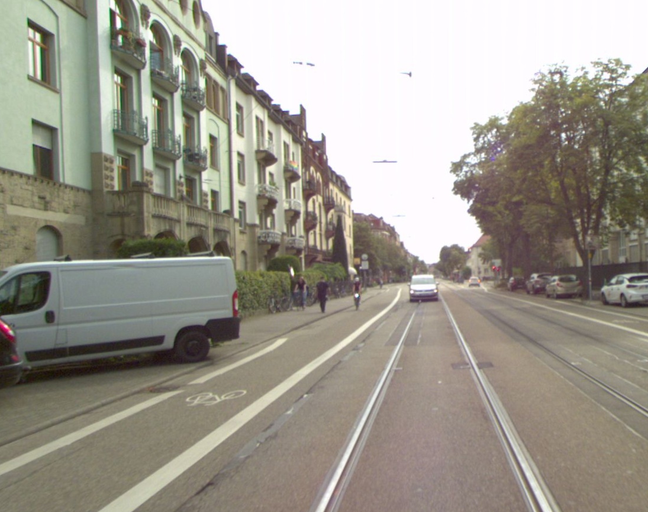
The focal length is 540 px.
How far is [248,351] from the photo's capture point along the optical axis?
14.4 m

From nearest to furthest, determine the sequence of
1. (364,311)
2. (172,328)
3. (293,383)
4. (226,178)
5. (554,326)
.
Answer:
(293,383) < (172,328) < (554,326) < (364,311) < (226,178)

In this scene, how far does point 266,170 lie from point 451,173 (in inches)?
598

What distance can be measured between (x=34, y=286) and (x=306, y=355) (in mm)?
5574

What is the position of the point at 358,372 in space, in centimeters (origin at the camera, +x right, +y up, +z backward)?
(72, -210, -976)

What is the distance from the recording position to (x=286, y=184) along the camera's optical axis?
166 ft

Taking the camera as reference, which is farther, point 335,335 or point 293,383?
point 335,335

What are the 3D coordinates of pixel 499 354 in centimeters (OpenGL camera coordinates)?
(376, -210, -1084)

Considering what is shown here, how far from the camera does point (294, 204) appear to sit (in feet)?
175

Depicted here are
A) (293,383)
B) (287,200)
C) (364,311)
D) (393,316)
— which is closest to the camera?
(293,383)

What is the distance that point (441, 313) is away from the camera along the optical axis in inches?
939

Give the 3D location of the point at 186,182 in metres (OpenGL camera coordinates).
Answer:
(-6.85, 3.86, -31.21)

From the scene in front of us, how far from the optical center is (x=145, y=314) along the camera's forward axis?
1148 centimetres

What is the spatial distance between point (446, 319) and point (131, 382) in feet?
41.3

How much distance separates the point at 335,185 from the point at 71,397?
226ft

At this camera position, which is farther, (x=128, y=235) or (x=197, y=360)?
(x=128, y=235)

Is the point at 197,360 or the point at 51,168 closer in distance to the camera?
the point at 197,360

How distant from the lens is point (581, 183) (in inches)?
1025

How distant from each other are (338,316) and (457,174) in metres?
26.1

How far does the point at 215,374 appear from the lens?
11.4 meters

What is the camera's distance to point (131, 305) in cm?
1138

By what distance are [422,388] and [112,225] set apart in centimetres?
1883

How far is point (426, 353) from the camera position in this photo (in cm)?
1140
